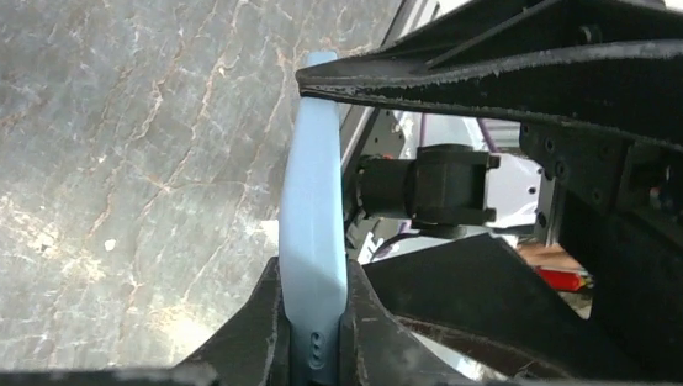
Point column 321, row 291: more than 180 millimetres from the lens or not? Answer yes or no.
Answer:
no
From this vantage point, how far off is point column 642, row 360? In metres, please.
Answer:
0.152 metres
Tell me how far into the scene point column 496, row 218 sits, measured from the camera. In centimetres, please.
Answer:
46.9 centimetres
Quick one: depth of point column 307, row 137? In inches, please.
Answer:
5.0 inches
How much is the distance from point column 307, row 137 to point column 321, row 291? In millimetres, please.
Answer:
45 millimetres
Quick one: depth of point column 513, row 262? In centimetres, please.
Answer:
20.1 centimetres
